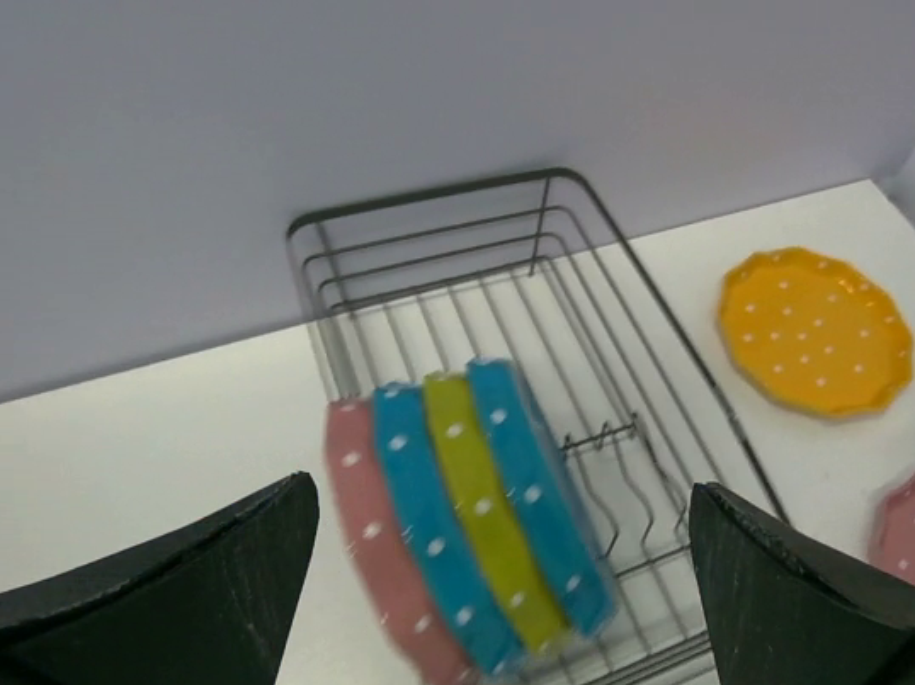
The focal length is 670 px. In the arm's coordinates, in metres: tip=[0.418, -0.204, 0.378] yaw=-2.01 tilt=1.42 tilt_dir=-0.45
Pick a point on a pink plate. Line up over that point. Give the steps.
Pink plate: at (385, 565)
Going straight down, the gripper lands at: (467, 674)
Offset right in the picture ≈ -0.045 m
Offset up in the picture ≈ 0.039 m
Picture right, in the arm's axes = (cos(yaw), sin(yaw)) = (cos(-2.01), sin(-2.01)) = (-0.425, -0.905)
Picture up, in the arm's axes = (-sin(yaw), cos(yaw)) = (0.905, -0.425)
Move = offset right · picture right + offset up · picture up = -0.045 · (-0.425, -0.905) + 0.039 · (0.905, -0.425) = (0.054, 0.024) m
Target = tip + move = (0.418, -0.204) + (0.054, 0.024) = (0.472, -0.180) m
Distance to move = √(0.054² + 0.024²) = 0.059 m
Already lined up (within 0.02 m)? 0.059 ≥ 0.02, so no
